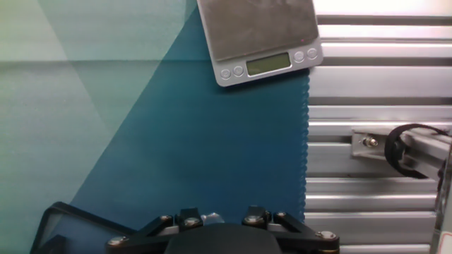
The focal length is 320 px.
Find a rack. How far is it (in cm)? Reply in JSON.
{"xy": [63, 219], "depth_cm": 33.6}
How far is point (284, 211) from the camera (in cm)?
34.1
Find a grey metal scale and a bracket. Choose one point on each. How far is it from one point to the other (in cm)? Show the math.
Grey metal scale: at (258, 39), depth: about 29.9 cm
Bracket: at (405, 143), depth: about 29.2 cm
Difference across the image: about 16.5 cm
Depth difference = 29.9 - 29.2 = 0.7 cm
Straight-line distance = sqrt(difference across the image^2 + depth difference^2) = sqrt(16.5^2 + 0.7^2) = 16.5 cm
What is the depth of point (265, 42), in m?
0.300
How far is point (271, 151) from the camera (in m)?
0.331
